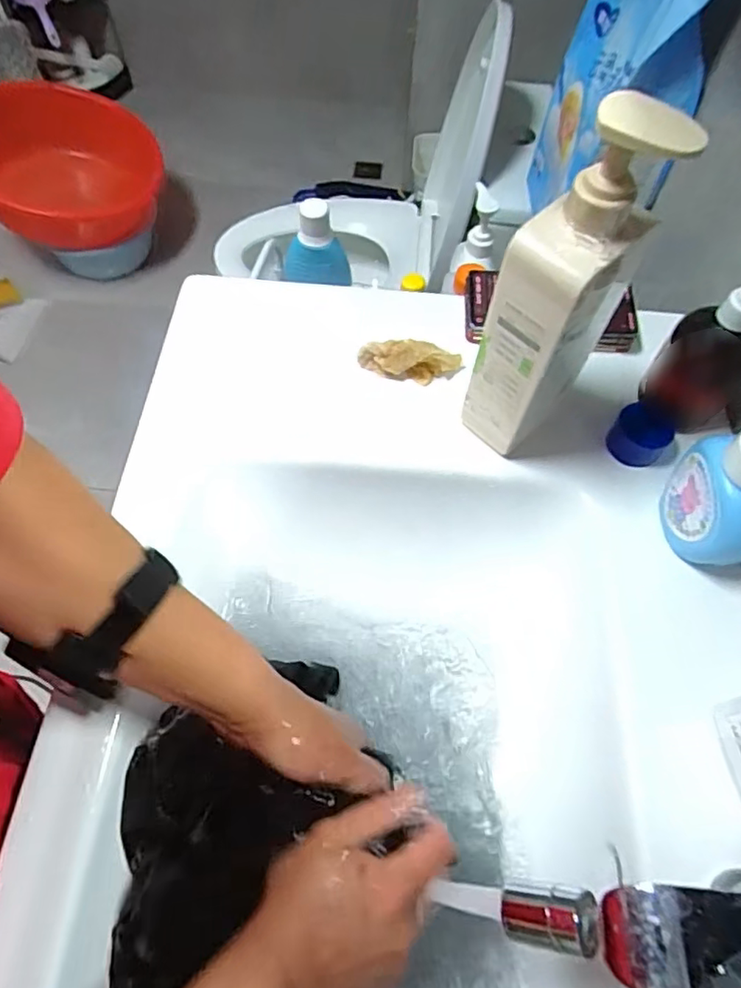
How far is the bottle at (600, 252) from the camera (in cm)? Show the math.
Edge pixels: (661, 102), (477, 437)
Actual span ~ 25.9 cm
Span in the image = sqrt((661 - 477)**2 + (437 - 102)**2) = 382 px
Focal length ~ 590 px
Distance from the camera = focal length * actual span / span in the image = 590 * 25.9 / 382 = 40.0 cm
